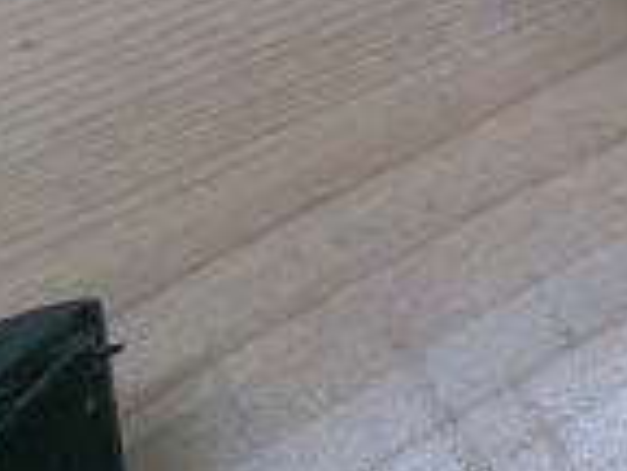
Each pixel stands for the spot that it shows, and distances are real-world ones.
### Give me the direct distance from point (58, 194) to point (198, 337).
27 millimeters

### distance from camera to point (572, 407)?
96 millimeters

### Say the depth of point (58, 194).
119 millimeters

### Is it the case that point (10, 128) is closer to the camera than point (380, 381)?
no

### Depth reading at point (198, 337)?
107 millimeters

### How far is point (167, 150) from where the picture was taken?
120 millimeters

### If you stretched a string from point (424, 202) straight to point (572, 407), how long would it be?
30 millimeters

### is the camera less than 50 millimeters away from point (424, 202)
no

